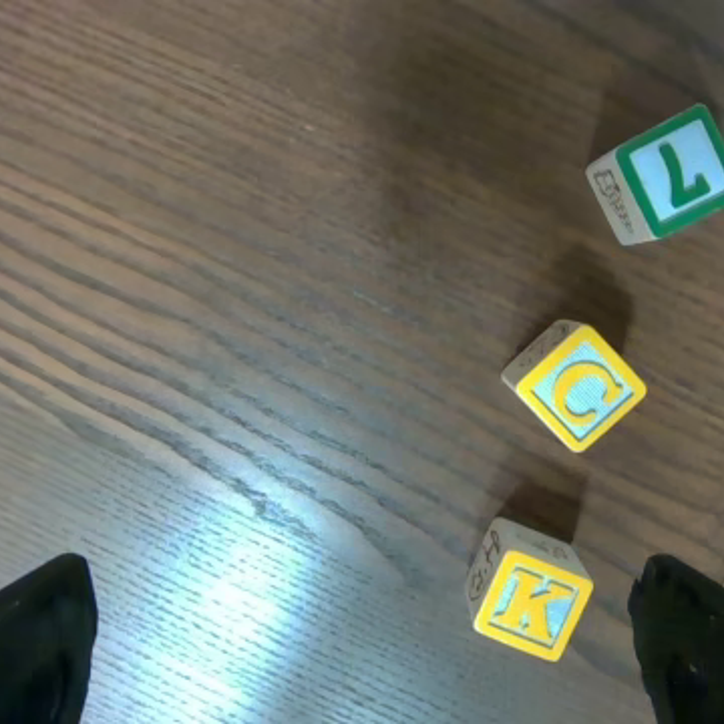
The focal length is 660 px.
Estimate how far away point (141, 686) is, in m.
0.251
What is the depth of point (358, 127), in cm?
22.2
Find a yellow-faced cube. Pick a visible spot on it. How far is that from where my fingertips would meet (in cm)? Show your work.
Where the fingertips would meet: at (351, 594), depth: about 9.5 cm
Yellow-faced cube: at (570, 379), depth: about 19.8 cm
Forward = object depth - fingertip depth = 19.8 - 9.5 = 10.3 cm
Right of the fingertips: about 6.5 cm
Down from the fingertips: about -2.9 cm
Straight-line distance = sqrt(forward^2 + right^2 + down^2) = sqrt(10.3^2 + 6.5^2 + (-2.9)^2) = 12.5 cm
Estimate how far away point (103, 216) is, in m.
0.231
